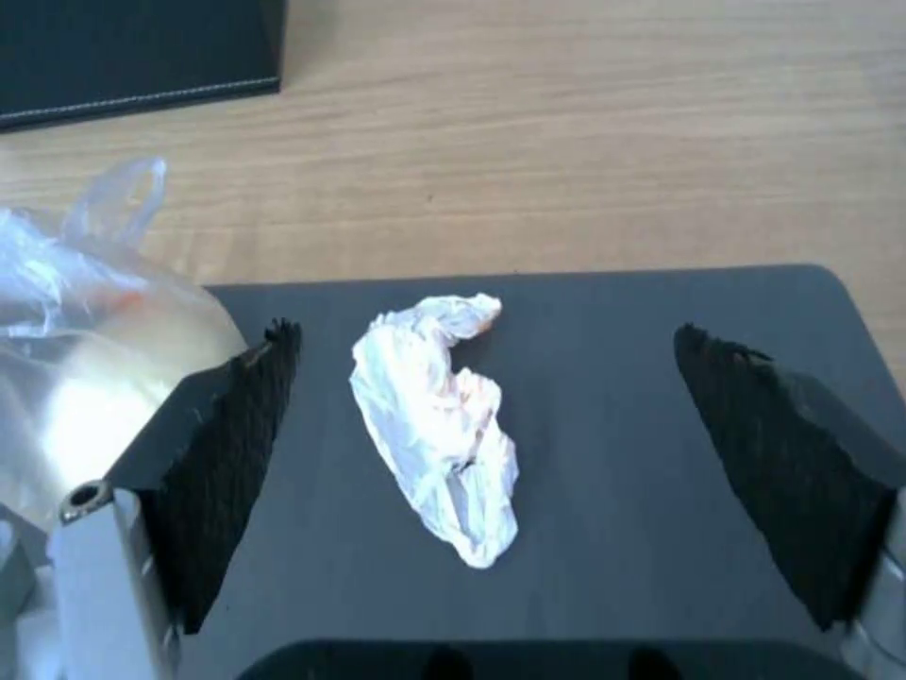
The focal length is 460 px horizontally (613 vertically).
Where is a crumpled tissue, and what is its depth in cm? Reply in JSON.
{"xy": [438, 420], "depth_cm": 19.8}
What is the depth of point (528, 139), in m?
0.312
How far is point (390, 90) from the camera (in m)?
0.338
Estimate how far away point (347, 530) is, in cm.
19.1
